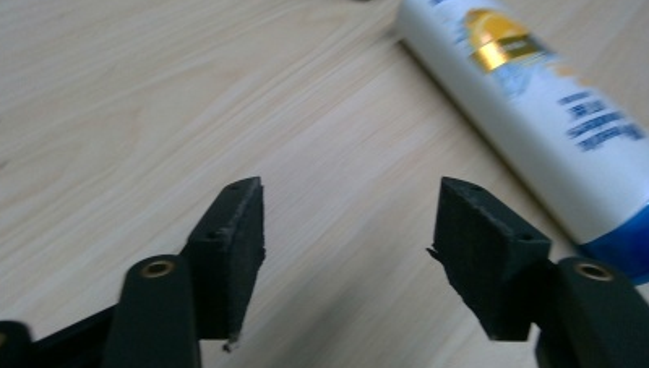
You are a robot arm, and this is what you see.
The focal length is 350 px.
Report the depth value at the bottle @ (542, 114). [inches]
~5.8in.
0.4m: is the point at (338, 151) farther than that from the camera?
No.
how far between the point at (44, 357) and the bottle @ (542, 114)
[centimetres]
~17.5cm.
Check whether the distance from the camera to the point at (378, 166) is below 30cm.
Yes.
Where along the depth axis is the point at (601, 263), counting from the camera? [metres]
~0.067m.
